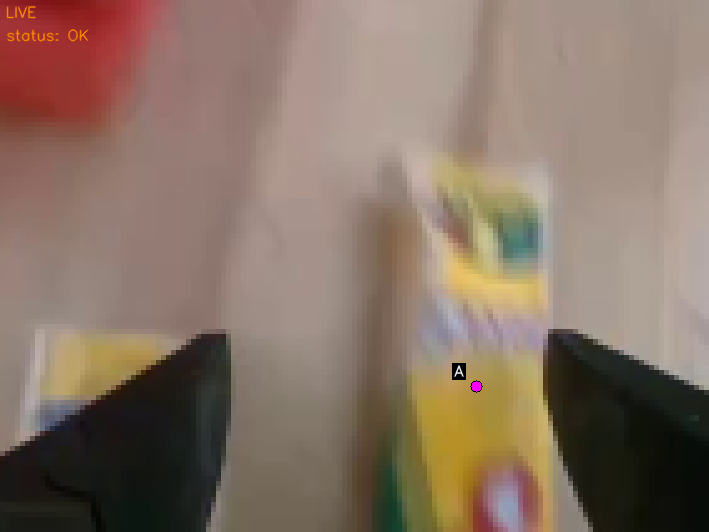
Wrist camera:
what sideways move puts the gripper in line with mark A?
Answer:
0.6 inches to the right.
